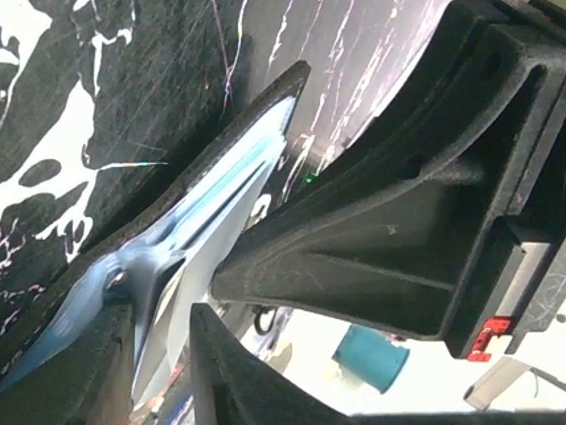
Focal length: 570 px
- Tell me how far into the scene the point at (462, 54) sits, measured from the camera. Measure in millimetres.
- 180 millimetres, roughly.
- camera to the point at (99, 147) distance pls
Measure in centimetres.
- 9.9 centimetres or so.
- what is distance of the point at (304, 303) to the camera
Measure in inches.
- It's about 8.2 inches away.
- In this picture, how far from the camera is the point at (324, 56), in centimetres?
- Looks like 22.1 centimetres.
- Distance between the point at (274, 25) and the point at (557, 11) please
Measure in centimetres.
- Somewhere around 8.8 centimetres.
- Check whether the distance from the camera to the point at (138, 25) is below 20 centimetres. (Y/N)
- Y
